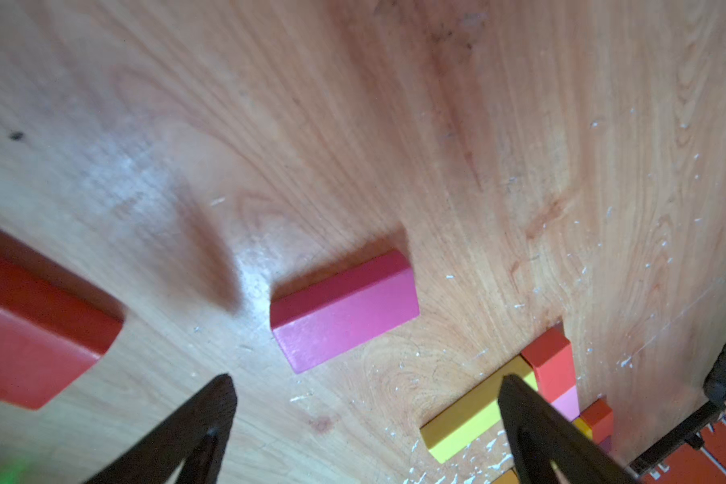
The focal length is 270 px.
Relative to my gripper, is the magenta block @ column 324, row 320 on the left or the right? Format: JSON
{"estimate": "left"}
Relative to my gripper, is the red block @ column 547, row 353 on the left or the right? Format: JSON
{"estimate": "right"}
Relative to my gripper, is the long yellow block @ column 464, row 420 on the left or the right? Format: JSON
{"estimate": "right"}
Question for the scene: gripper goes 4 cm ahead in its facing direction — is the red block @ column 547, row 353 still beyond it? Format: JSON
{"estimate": true}
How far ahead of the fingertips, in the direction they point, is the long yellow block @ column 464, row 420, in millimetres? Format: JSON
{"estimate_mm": 50}
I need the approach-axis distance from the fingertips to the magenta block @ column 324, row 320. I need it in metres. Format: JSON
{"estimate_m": 0.020}
